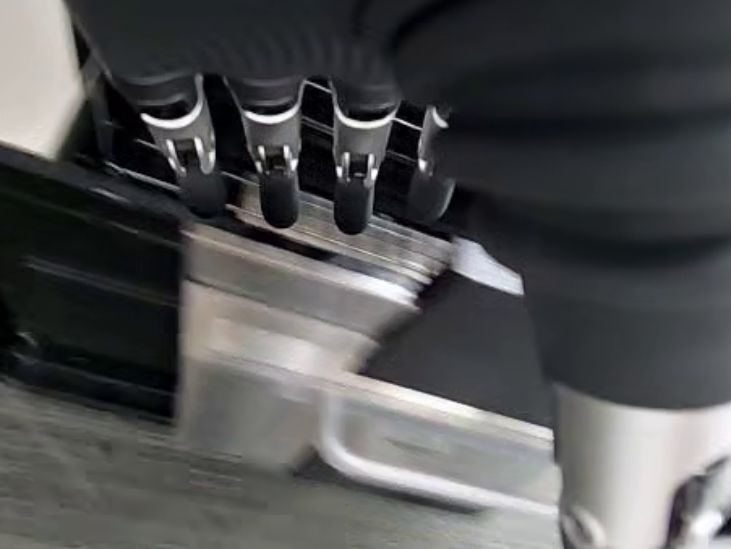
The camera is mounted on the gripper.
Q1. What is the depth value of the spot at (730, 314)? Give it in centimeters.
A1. roughly 6.4cm

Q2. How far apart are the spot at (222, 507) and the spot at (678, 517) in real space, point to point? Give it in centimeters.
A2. roughly 67.8cm

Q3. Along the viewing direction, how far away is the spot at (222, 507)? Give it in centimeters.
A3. roughly 65.3cm

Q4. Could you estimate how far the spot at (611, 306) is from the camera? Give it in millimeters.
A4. roughly 68mm

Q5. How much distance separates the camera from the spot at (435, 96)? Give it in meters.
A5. roughly 0.070m

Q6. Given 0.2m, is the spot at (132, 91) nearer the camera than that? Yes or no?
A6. yes

